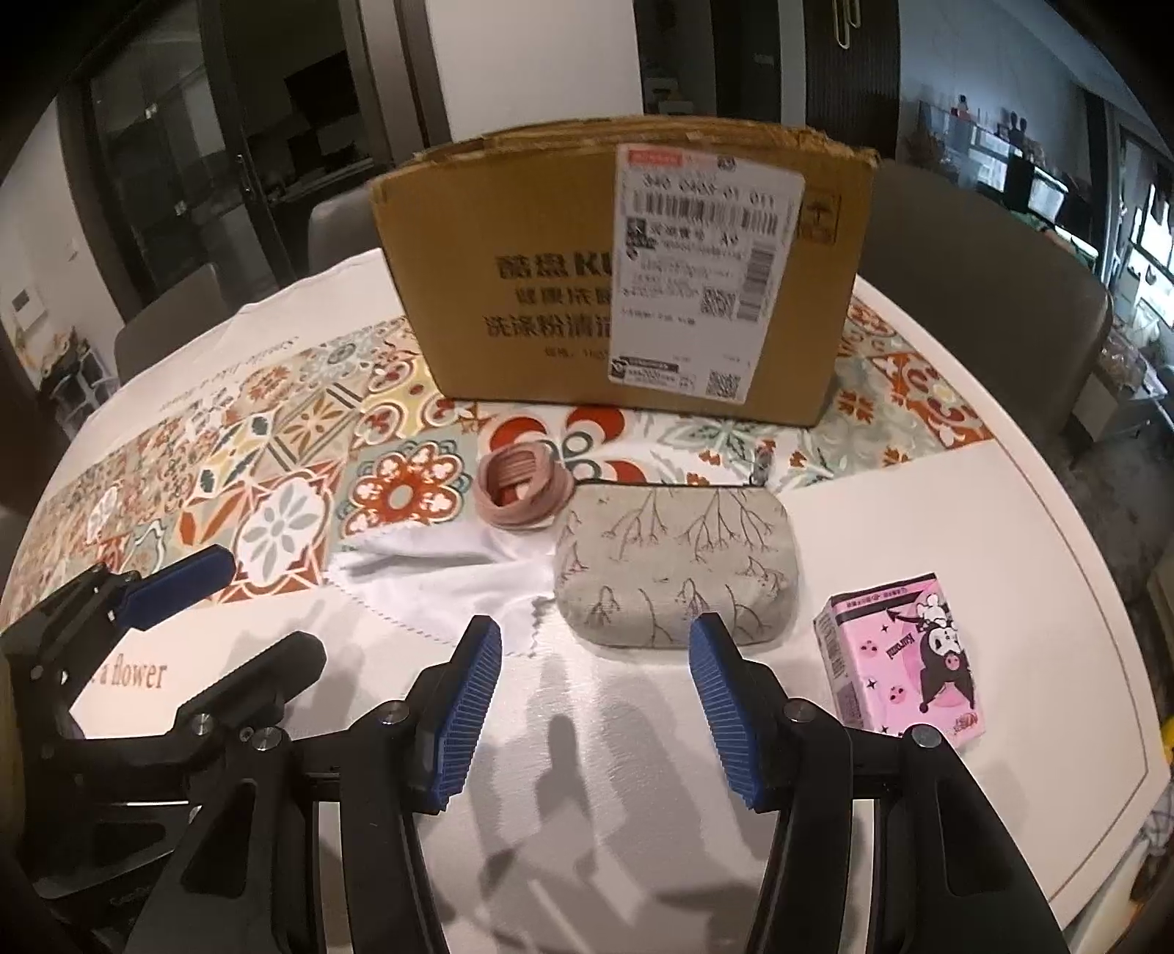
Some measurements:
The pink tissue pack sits 129 mm from the camera.
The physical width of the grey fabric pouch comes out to 94 mm.
